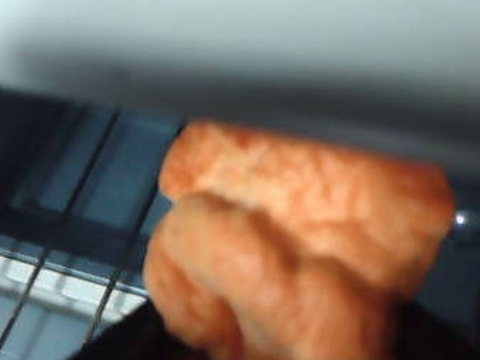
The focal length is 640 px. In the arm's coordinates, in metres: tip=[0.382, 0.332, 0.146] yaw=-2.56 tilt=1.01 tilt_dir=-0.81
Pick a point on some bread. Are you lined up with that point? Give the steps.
Bread: pixel (298, 245)
Going straight down, the gripper lands at: (278, 310)
Offset right in the picture ≈ 0.011 m
Offset up in the picture ≈ -0.003 m
Picture right, in the arm's axes = (cos(yaw), sin(yaw)) = (cos(-2.56), sin(-2.56)) = (-0.836, -0.549)
Picture up, in the arm's axes = (-sin(yaw), cos(yaw)) = (0.549, -0.836)
Move = offset right × picture right + offset up × picture up = 0.011 × (-0.836, -0.549) + (-0.003) × (0.549, -0.836) = (-0.011, -0.004) m
New position = tip + move = (0.382, 0.332) + (-0.011, -0.004) = (0.371, 0.328) m
Distance to move = √((-0.011)² + (-0.004)²) = 0.012 m
Lined up (within 0.02 m)? 0.012 < 0.02, so yes
